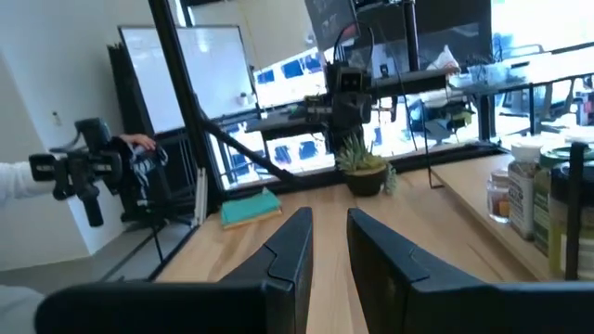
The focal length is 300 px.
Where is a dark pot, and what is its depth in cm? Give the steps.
Position in the image: (366, 180)
Opposite edges: (348, 187), (384, 179)
Span in pixels = sqrt((384 - 348)^2 + (187 - 179)^2) = 37 px
True span: about 7.9 cm
Distance = focal length * true span / span in pixels = 300 * 7.9 / 37 = 64.1 cm
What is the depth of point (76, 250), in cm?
247.0
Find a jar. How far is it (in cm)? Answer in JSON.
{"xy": [560, 172], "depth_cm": 23.9}
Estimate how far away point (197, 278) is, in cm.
48.2
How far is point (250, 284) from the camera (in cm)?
3.6
